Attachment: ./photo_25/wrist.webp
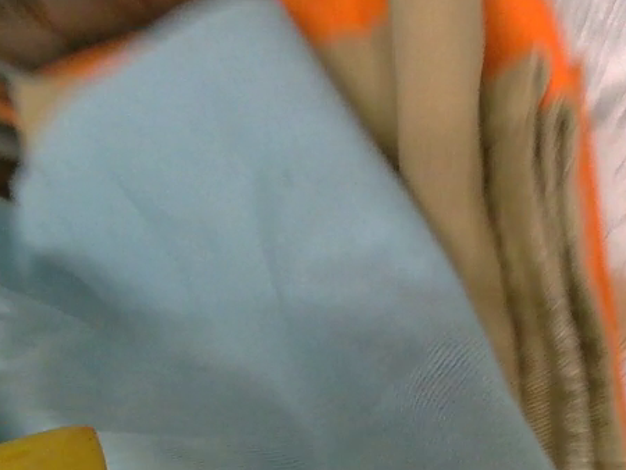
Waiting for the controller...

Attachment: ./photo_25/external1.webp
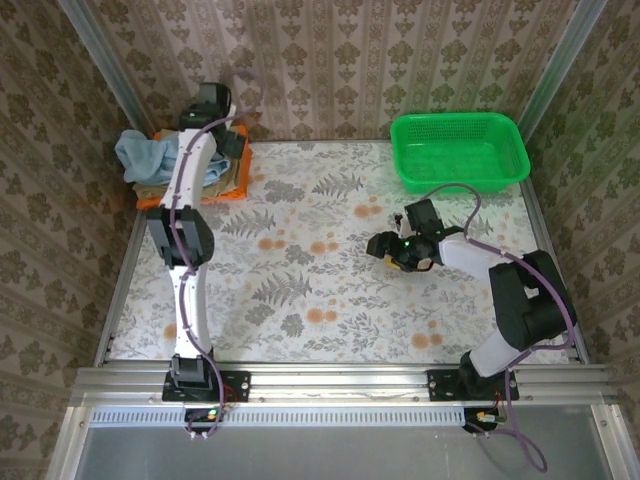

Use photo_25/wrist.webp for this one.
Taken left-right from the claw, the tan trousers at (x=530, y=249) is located 54 mm right.
